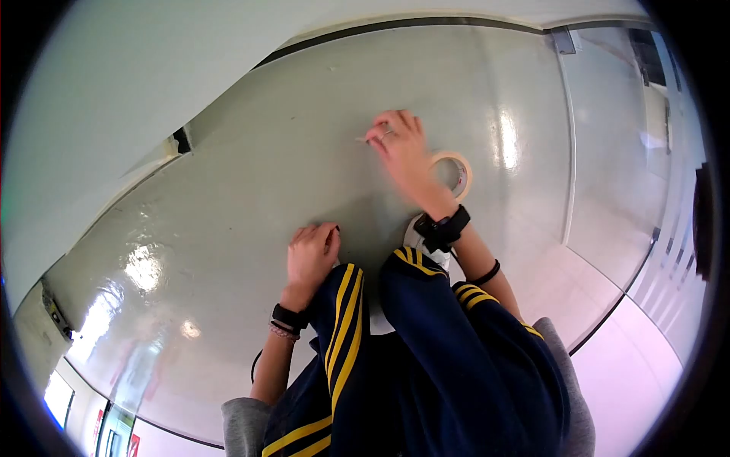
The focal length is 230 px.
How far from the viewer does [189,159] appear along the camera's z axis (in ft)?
1.065

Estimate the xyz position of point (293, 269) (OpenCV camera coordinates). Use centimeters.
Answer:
(-10.0, 7.5, 35.6)

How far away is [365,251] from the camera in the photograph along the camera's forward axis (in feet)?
1.442

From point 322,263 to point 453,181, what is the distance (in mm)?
278

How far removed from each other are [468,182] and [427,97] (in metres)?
0.169

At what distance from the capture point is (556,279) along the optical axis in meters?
0.565

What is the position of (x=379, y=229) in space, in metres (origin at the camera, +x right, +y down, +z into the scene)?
(0.043, 0.015, 0.424)

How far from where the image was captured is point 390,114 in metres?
0.298

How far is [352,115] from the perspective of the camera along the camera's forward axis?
0.342 metres

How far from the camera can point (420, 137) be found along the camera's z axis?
0.303 metres

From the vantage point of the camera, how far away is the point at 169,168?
320 millimetres

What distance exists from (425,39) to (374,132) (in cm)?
21.2

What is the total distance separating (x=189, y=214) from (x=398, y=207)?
15.96 inches

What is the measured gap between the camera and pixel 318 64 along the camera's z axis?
302mm

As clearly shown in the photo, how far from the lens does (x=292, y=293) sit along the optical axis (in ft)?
1.121

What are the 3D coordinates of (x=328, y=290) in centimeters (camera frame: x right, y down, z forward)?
(-4.1, 10.2, 33.5)
